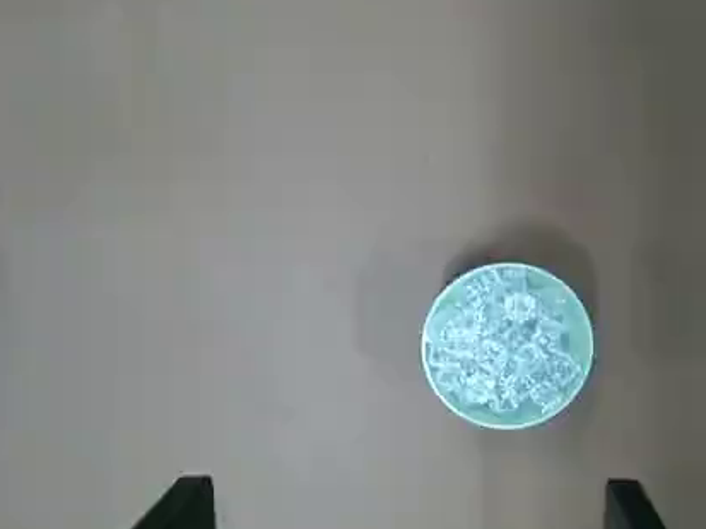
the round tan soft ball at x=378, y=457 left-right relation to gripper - Not visible.
